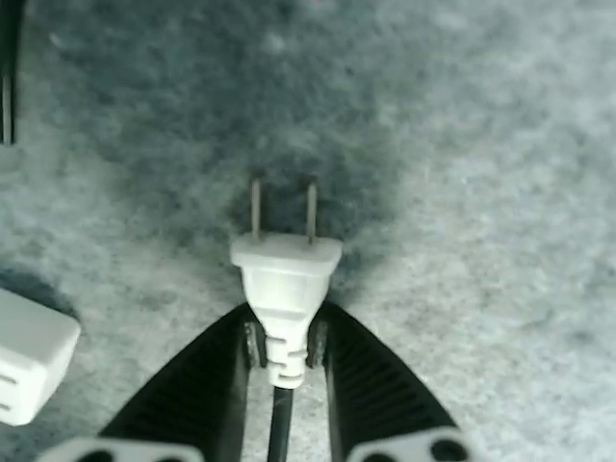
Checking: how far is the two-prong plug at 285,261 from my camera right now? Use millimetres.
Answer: 92
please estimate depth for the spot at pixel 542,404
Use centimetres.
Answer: 12.1
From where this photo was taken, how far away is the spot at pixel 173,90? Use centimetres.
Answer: 8.6
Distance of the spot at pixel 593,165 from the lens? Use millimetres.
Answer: 84
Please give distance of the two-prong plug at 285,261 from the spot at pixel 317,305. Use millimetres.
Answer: 15
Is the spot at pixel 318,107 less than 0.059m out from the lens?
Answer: No.
